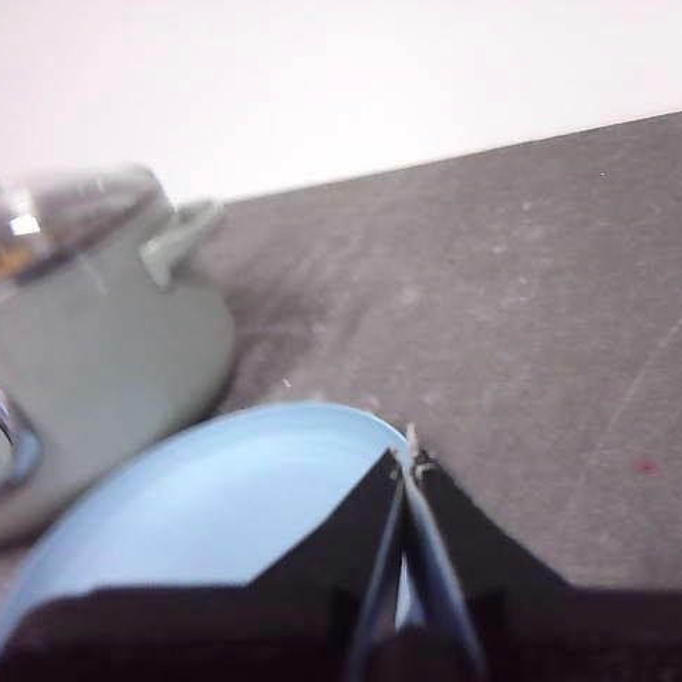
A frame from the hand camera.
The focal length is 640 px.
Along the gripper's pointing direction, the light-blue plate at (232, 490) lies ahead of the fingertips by 17.4 centimeters.
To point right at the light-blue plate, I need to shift 9.2 centimeters to the left and 12.7 centimeters down.
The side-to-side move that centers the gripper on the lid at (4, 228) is 26.5 centimeters to the left.
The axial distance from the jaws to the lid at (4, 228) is 31.0 centimeters.
